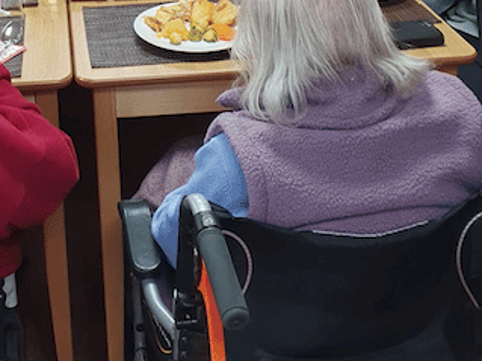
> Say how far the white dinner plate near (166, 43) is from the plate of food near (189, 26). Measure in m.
0.08 m or so.
